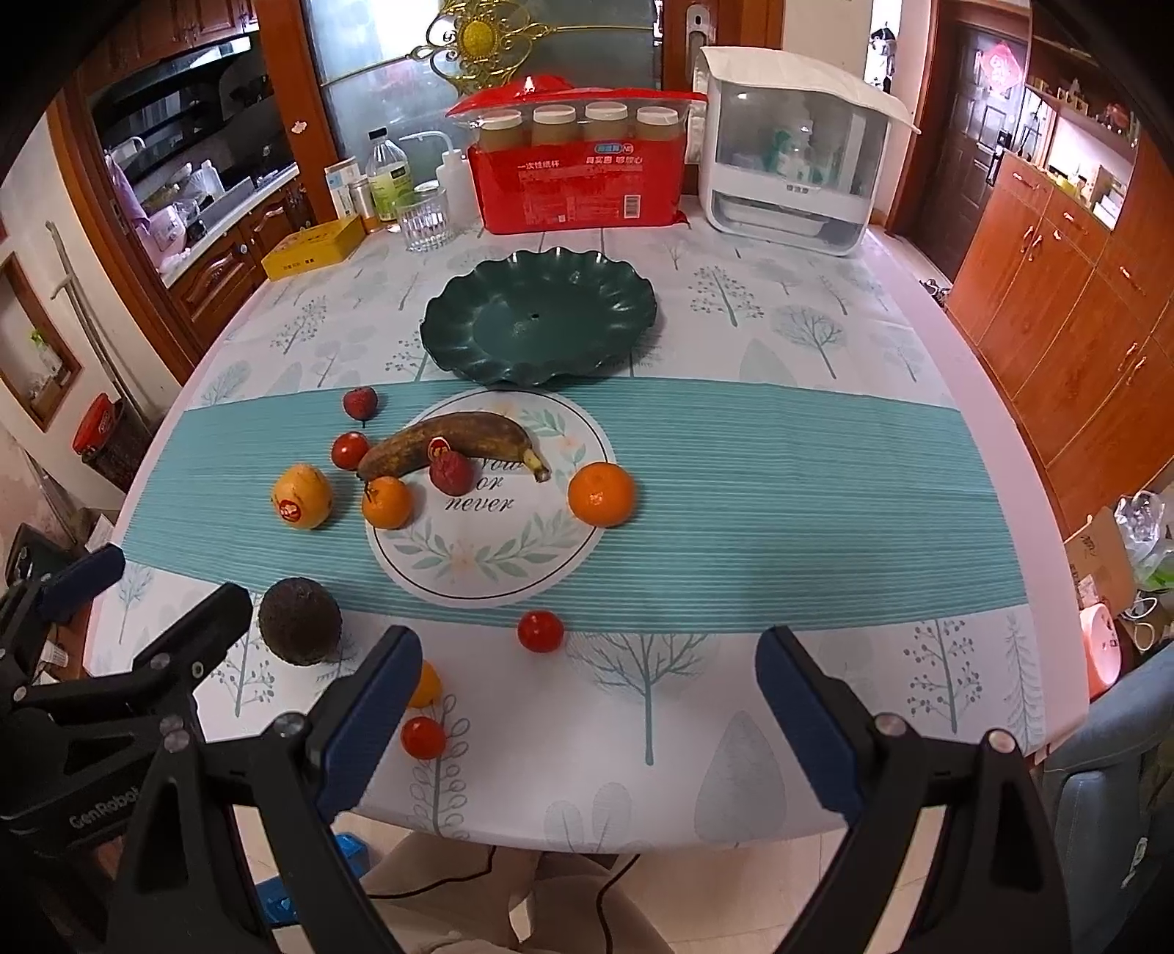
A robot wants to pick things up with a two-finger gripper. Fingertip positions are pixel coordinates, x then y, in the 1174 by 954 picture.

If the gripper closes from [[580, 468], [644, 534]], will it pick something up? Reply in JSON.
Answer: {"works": true}

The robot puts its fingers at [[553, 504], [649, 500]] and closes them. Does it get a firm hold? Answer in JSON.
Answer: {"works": true}

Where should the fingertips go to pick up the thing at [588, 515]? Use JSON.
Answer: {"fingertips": [[555, 506], [648, 503]]}

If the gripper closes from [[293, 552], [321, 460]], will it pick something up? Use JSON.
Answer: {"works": true}

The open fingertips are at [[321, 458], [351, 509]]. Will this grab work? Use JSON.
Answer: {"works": false, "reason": "slips"}

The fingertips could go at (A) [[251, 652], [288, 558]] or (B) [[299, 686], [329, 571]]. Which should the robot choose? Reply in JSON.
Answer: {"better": "B", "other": "misses"}

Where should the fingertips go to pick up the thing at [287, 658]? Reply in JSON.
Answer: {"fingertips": [[286, 677], [329, 574]]}

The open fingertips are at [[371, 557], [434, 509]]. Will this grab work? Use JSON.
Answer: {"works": false, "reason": "slips"}

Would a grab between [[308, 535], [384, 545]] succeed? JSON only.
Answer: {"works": false, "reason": "misses"}

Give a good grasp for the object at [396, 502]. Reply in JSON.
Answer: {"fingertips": [[363, 535], [421, 487]]}

